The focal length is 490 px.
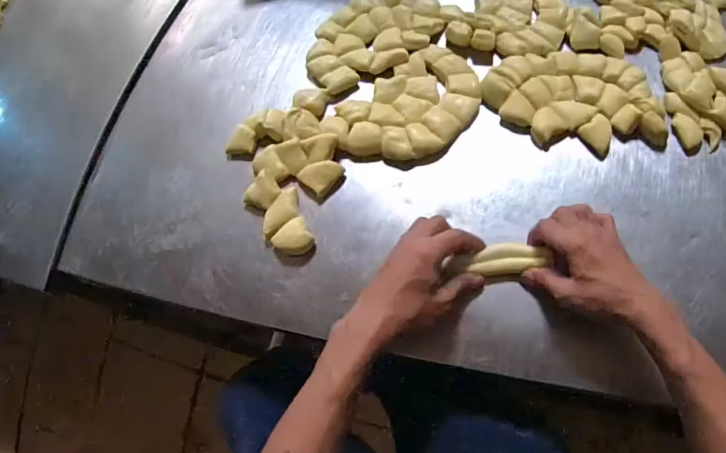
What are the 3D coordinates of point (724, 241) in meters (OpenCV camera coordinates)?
(0.392, 0.003, 0.425)

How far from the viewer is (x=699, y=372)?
29.6 centimetres

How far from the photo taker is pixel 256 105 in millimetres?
588

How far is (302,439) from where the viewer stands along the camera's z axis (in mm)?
339

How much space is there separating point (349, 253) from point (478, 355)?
162 mm

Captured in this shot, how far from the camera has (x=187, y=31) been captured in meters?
0.668

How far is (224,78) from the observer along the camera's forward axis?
616 millimetres

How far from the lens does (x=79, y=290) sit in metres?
1.361

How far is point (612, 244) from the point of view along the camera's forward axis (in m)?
0.387

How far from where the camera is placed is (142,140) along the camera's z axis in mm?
612

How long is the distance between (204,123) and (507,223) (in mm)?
395

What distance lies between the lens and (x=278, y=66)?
0.610 metres

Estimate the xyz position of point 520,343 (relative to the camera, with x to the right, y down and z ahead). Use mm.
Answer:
(148, 110, 432)

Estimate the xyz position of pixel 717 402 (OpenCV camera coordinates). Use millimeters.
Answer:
(267, 129, 278)
